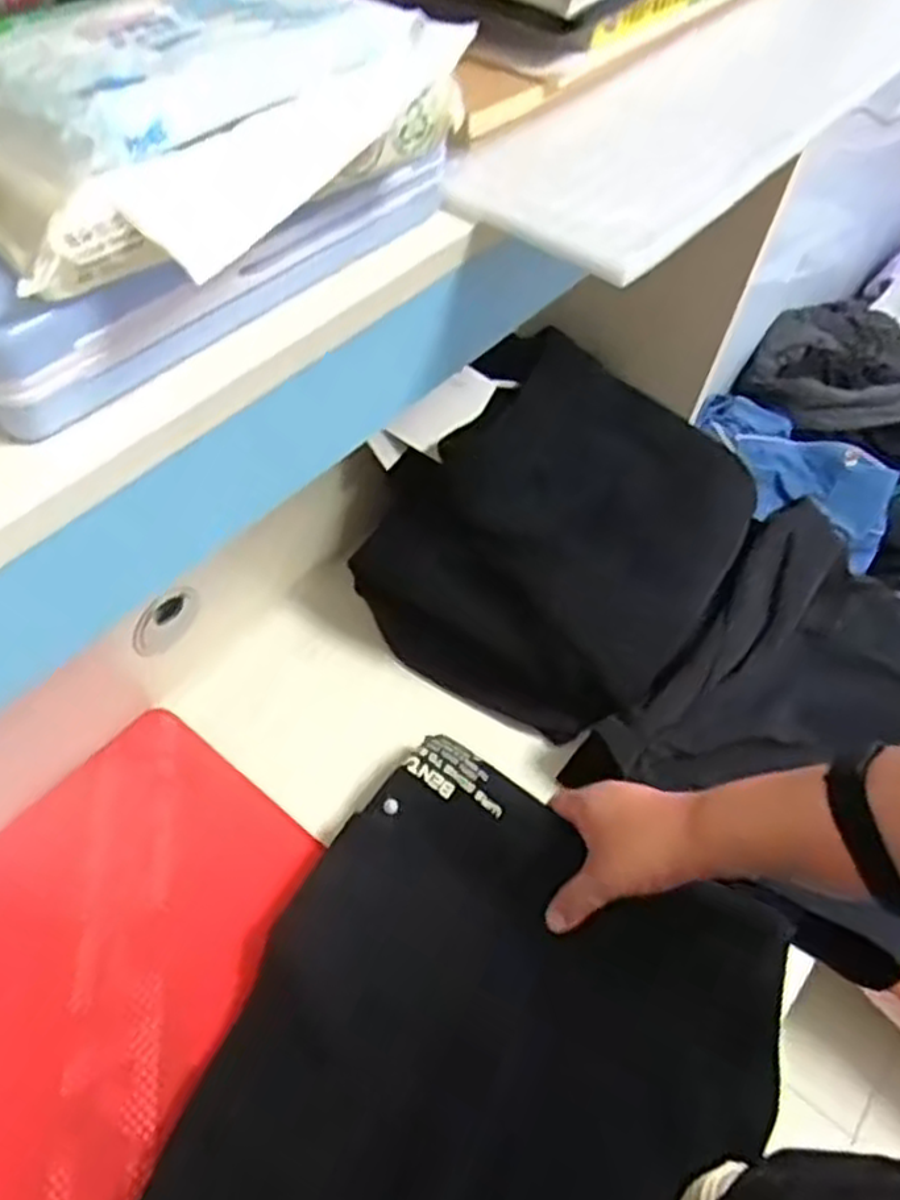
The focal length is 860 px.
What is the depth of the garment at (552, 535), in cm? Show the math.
Opposite edges: (655, 401), (447, 690)
True size ≈ 31.5 cm
Size in pixels = √((655 - 447)² + (690 - 401)²) = 356 px
Distance from the camera = focal length · true size / size in pixels = 860 · 31.5 / 356 = 76.1 cm
